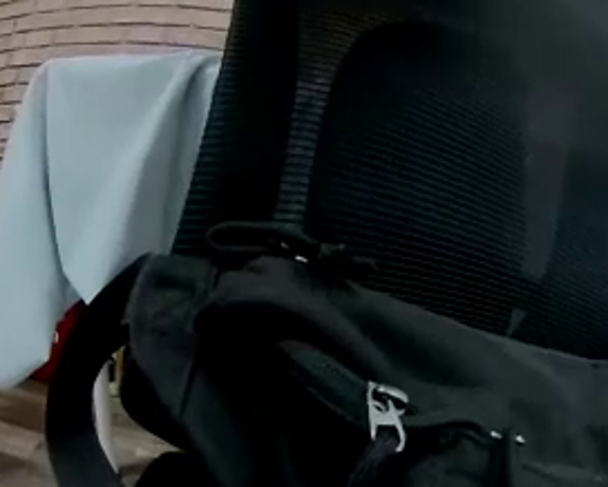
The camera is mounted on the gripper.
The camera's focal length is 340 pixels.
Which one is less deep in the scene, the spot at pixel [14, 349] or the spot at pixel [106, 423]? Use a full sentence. The nearer to the camera, of the spot at pixel [14, 349] and the spot at pixel [106, 423], is the spot at pixel [14, 349].
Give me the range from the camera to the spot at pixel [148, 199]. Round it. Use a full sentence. In this image, the depth of the spot at pixel [148, 199] is roughly 34 cm.
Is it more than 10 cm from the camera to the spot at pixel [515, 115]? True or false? True
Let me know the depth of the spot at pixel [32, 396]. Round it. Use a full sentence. In camera coordinates, the spot at pixel [32, 396] has a depth of 70 cm.
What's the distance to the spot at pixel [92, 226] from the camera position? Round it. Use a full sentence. Judging by eye, the spot at pixel [92, 226] is 34 cm from the camera.
